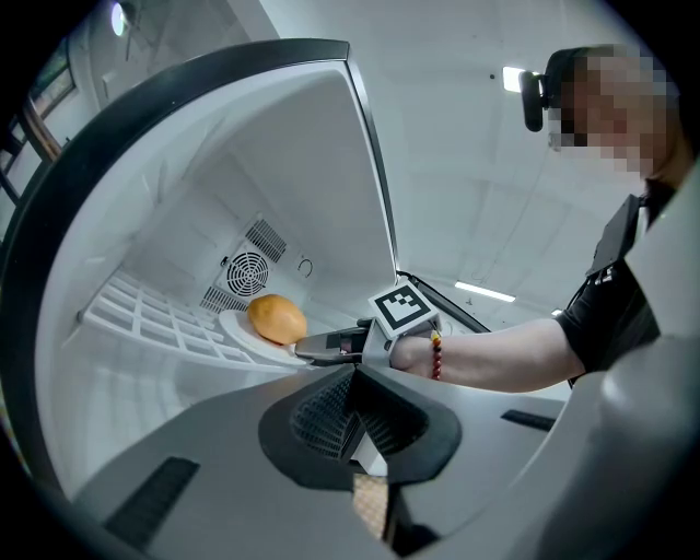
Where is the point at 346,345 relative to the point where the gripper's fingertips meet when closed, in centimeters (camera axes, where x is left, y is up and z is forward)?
(1.5, -2.8, 8.9)

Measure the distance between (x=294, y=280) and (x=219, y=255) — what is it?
0.179 m

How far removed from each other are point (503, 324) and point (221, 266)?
5207mm

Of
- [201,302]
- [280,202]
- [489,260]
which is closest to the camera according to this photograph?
[201,302]

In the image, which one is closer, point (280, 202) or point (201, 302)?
point (201, 302)

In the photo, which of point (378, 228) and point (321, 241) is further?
point (321, 241)

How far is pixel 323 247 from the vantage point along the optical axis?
359 mm

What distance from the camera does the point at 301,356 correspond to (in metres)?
0.218

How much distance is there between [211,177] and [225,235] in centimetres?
9.3

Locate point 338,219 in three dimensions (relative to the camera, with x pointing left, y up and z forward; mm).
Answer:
(21, 99, 256)

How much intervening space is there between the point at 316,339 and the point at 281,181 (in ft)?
0.790

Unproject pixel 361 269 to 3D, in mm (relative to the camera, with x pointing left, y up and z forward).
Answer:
(-22, 25, 376)

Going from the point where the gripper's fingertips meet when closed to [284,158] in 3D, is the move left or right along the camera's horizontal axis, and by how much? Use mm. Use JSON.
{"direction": "left", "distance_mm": 95}

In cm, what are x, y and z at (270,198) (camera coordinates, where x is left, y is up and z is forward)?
(14.6, 14.9, 26.4)

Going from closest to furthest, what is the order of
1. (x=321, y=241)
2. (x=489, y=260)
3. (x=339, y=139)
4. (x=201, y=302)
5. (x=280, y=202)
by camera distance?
(x=339, y=139) < (x=201, y=302) < (x=280, y=202) < (x=321, y=241) < (x=489, y=260)

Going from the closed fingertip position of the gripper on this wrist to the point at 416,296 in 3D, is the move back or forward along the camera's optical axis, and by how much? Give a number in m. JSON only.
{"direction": "forward", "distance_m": 0.087}

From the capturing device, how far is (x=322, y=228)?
295mm

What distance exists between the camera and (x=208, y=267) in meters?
0.211

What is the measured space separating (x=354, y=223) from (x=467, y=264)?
3123 millimetres

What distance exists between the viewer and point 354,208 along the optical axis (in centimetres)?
22.2

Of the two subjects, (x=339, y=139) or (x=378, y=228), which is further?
(x=378, y=228)

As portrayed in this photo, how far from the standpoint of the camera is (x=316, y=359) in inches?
8.29

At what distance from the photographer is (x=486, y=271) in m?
2.504

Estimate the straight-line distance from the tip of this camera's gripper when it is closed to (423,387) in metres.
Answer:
0.048

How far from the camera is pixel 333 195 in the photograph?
214 millimetres

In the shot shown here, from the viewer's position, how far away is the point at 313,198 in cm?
23.3

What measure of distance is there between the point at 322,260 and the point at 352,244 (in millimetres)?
137
